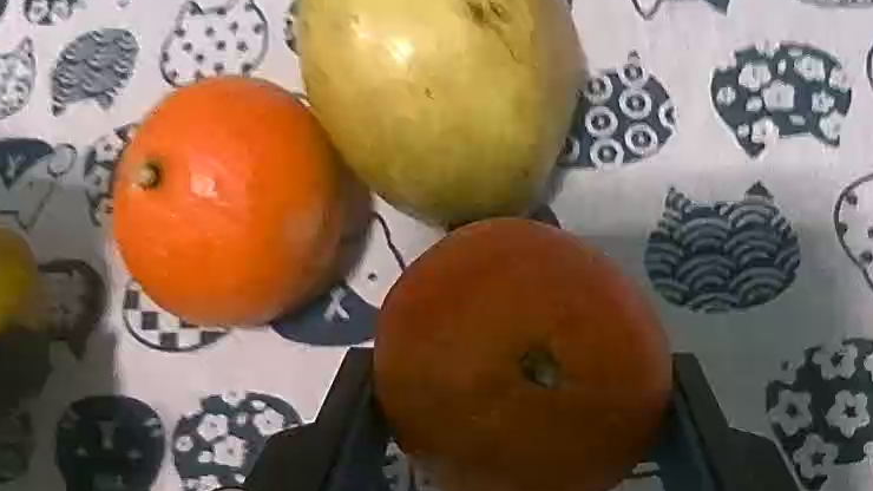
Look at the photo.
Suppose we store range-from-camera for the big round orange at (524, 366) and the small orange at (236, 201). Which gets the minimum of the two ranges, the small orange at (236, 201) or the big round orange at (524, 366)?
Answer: the big round orange
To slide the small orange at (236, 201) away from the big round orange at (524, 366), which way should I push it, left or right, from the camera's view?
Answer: left
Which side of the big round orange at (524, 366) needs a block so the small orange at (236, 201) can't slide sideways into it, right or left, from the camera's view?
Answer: left
